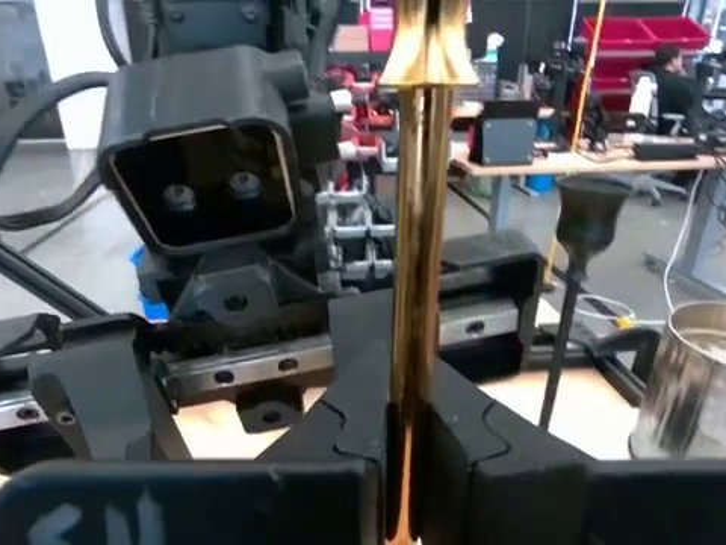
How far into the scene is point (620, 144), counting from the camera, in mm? Maybe 2357 millimeters.
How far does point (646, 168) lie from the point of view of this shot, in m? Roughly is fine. Somewhere near 2.10 meters.
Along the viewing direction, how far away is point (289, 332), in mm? The camera is 152 millimeters from point (289, 332).
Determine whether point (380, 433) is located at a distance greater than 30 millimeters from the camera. Yes
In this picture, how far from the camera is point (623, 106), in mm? Looks like 2536 millimeters.
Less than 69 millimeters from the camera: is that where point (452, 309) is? No
